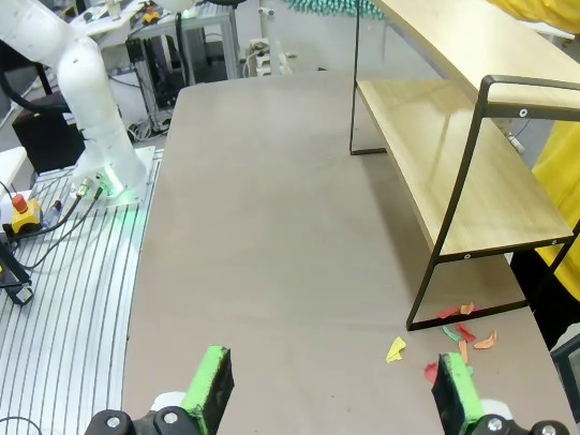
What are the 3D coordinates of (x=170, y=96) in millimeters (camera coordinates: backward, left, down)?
(-2180, 703, -719)

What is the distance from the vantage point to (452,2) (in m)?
0.41

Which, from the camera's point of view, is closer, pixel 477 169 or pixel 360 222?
pixel 477 169

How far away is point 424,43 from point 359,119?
514 mm

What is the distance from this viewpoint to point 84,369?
617 millimetres

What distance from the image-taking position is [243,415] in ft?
1.44

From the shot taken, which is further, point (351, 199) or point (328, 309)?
point (351, 199)

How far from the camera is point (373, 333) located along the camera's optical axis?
1.581 feet

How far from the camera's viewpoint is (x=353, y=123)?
0.80 m

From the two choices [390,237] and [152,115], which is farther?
[152,115]

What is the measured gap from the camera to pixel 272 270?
0.59m

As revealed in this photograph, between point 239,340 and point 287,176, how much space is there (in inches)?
13.47

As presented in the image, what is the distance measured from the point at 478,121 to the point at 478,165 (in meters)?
0.21

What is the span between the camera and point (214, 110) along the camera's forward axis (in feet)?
3.27

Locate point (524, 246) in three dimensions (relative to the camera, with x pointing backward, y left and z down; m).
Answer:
(-0.346, -0.237, 0.027)

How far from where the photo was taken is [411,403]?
40.6 centimetres

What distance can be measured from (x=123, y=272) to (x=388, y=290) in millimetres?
540

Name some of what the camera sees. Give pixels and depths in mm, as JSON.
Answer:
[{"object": "shelf", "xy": [472, 151], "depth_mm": 280}]
